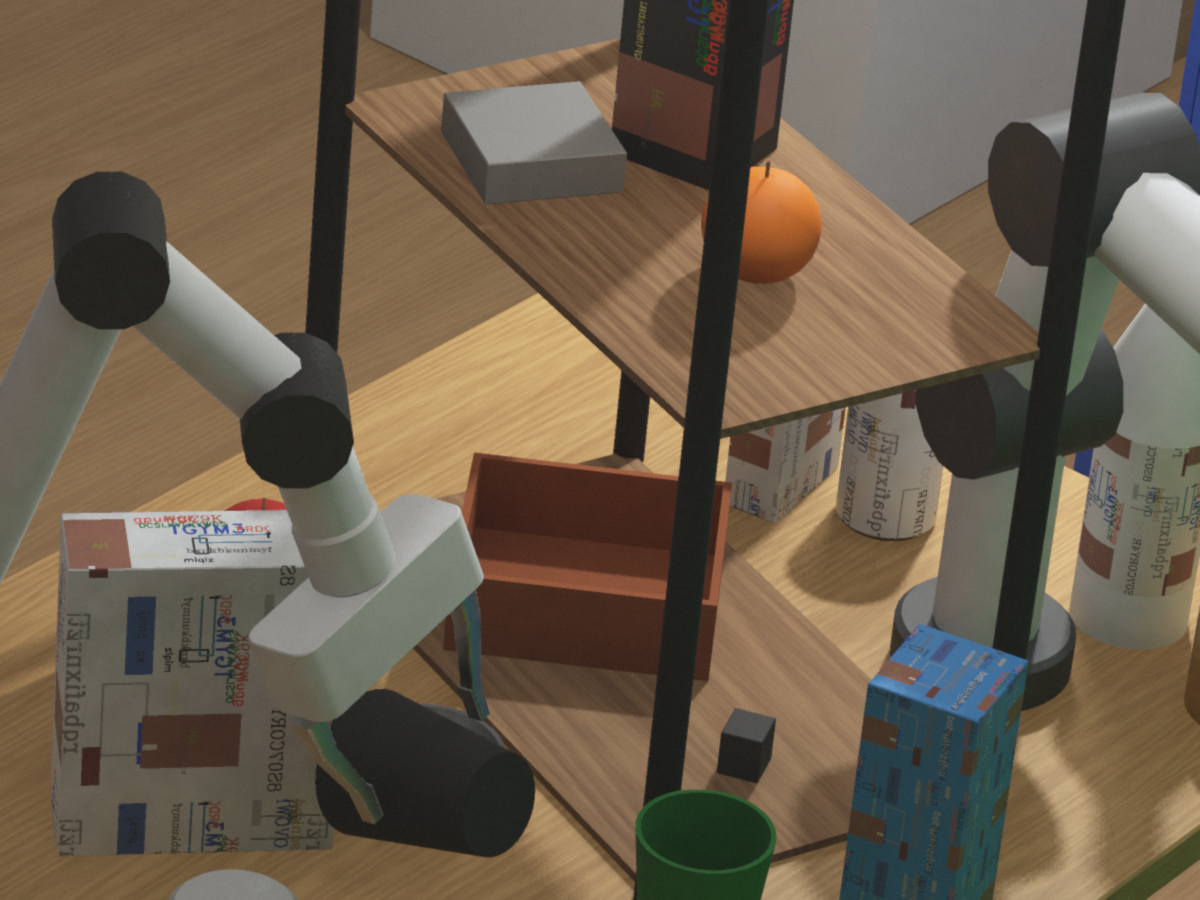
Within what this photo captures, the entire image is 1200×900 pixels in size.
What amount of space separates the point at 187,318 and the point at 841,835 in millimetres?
606

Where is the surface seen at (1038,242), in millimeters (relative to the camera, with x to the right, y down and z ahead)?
(254, -120, 3126)

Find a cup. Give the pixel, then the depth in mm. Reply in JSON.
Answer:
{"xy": [427, 779], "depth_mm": 2971}

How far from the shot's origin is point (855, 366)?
3042mm

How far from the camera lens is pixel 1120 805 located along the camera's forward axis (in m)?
3.25

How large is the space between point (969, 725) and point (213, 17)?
2503mm

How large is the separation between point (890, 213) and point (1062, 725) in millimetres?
353

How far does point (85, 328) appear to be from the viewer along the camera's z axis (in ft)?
9.20

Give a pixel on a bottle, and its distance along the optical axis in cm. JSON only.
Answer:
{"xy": [1144, 498], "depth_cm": 334.1}

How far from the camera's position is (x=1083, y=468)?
458.8 cm

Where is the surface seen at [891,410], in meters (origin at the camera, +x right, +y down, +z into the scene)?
(0.185, -0.025, 3.428)

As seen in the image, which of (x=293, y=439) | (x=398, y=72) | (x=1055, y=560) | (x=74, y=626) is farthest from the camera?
(x=398, y=72)

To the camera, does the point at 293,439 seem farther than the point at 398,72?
No

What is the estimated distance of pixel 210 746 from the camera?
3097 millimetres

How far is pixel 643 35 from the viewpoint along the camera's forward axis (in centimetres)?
317.7

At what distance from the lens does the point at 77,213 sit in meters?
2.79

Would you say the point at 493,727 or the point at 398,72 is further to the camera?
the point at 398,72

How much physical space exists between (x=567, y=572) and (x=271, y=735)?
1.178 ft

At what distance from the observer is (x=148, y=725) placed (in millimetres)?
3082
